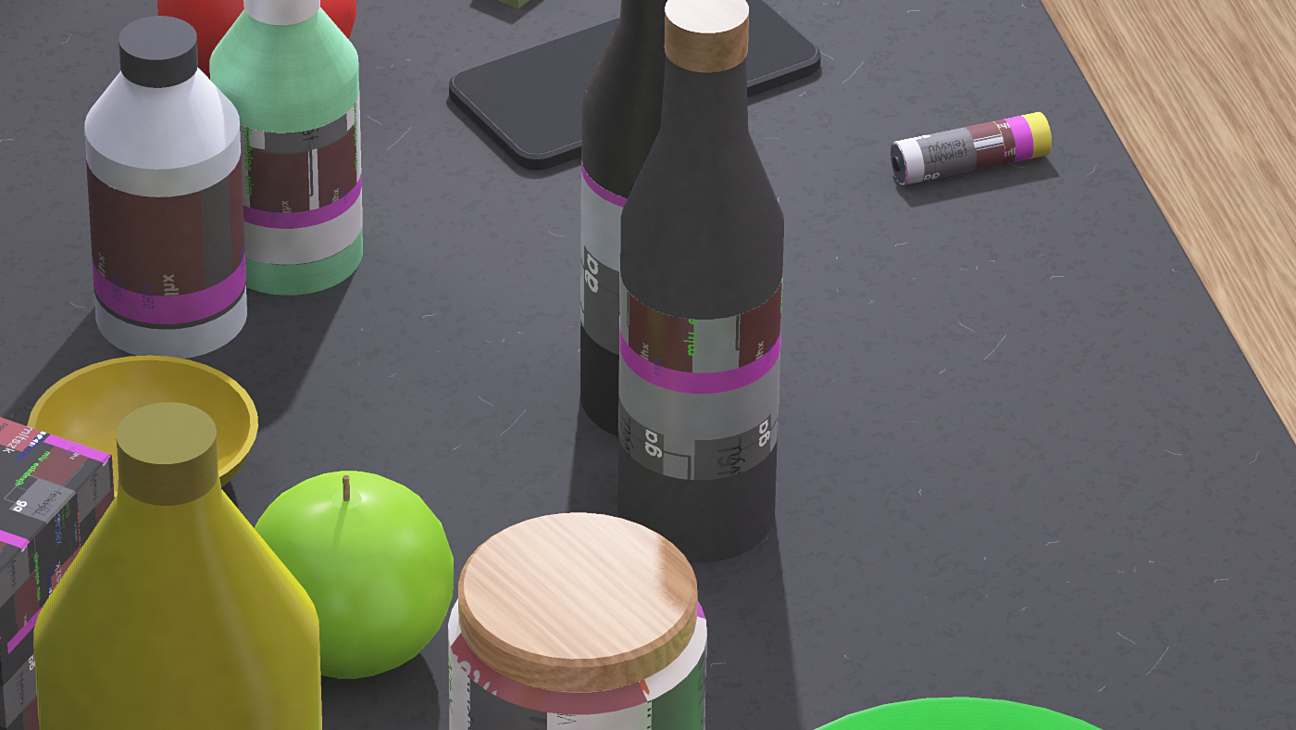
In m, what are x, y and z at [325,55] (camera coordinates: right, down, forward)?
(-0.126, -0.121, 2.223)

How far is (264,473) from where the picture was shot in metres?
2.184

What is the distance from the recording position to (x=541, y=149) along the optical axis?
7.681ft

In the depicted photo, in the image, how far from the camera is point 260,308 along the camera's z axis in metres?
2.267

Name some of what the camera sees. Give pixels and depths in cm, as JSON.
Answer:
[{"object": "bottle", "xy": [701, 304], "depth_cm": 207.0}]

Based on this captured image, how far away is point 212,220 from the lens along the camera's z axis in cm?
220.7

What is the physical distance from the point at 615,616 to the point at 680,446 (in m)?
0.193

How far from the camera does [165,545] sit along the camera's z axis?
5.595 feet

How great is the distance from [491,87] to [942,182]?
19.5 centimetres

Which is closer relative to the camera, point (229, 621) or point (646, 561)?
point (229, 621)

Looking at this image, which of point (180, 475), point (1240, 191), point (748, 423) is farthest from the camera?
point (1240, 191)

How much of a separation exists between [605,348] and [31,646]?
0.289m

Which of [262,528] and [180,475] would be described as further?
[262,528]

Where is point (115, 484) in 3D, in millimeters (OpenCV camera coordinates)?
(-204, 45, 2171)

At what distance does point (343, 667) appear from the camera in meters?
2.060

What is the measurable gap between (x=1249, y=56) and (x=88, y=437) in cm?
164.7

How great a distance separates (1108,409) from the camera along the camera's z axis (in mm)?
2221

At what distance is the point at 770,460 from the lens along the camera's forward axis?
2.137 meters
